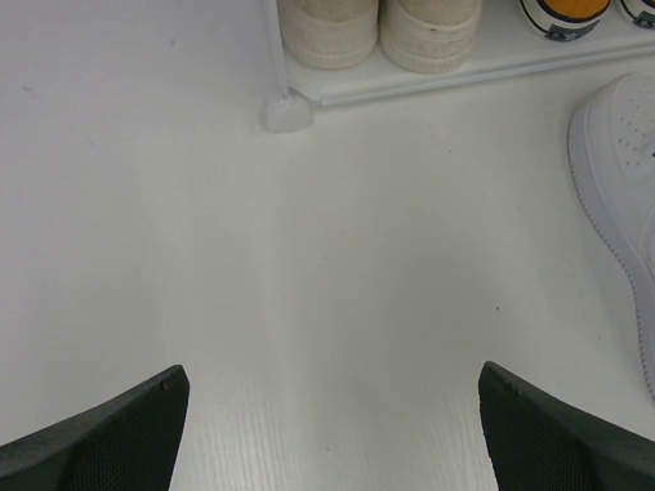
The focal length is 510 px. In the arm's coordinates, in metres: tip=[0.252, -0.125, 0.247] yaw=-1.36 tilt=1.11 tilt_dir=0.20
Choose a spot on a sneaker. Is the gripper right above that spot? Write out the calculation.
Sneaker: at (561, 28)
Where the gripper would land: (326, 410)
Offset right in the image: about 0.192 m
Offset up in the image: about 0.305 m
Image right, in the arm's axes = (cos(yaw), sin(yaw)) = (cos(-1.36), sin(-1.36)) = (0.209, -0.978)
Image up, in the arm's axes = (-sin(yaw), cos(yaw)) = (0.978, 0.209)
Move = offset right * image right + offset up * image up = 0.192 * (0.209, -0.978) + 0.305 * (0.978, 0.209) = (0.338, -0.124) m
Goal = tip + move = (0.252, -0.125) + (0.338, -0.124) = (0.590, -0.249) m
Length of the move = sqrt(0.338^2 + (-0.124)^2) = 0.360 m
Lined up (within 0.02 m)? 0.360 >= 0.02, so no
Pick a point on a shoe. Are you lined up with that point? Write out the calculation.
Shoe: at (426, 32)
Where the gripper would land: (326, 410)
Offset right in the image: about 0.075 m
Offset up in the image: about 0.280 m
Image right, in the arm's axes = (cos(yaw), sin(yaw)) = (cos(-1.36), sin(-1.36)) = (0.209, -0.978)
Image up, in the arm's axes = (-sin(yaw), cos(yaw)) = (0.978, 0.209)
Move = offset right * image right + offset up * image up = 0.075 * (0.209, -0.978) + 0.280 * (0.978, 0.209) = (0.290, -0.015) m
Goal = tip + move = (0.252, -0.125) + (0.290, -0.015) = (0.542, -0.140) m
Length of the move = sqrt(0.290^2 + (-0.015)^2) = 0.290 m
Lined up (within 0.02 m)? 0.290 >= 0.02, so no
